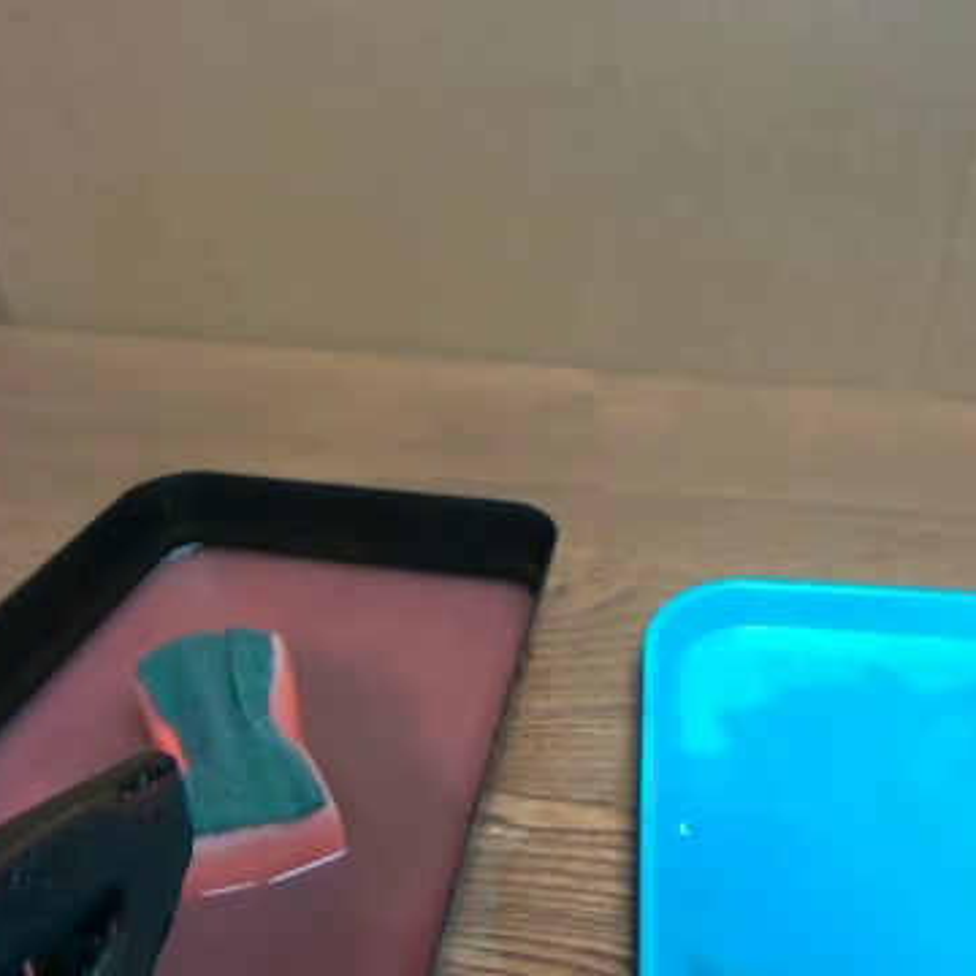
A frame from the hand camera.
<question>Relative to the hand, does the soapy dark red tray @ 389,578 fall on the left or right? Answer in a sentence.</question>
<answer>To grasp the soapy dark red tray @ 389,578, the jaws have to slide left.</answer>
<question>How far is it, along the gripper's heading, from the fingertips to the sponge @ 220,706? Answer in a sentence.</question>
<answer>The gripper's remaining advance to be level with the sponge @ 220,706 is 0.156 m.</answer>
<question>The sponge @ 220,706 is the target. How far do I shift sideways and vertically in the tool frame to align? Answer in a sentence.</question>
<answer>The alignment correction needed for the sponge @ 220,706 in the gripper frame is 0.130 m left and 0.118 m down.</answer>
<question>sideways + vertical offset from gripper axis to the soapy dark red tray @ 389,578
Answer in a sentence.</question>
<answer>In the gripper's own frame, pointing the fingers straight at the soapy dark red tray @ 389,578 calls for a shift of 0.102 m left and 0.136 m down.</answer>
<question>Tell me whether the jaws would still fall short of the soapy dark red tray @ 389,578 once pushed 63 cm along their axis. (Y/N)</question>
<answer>N.</answer>
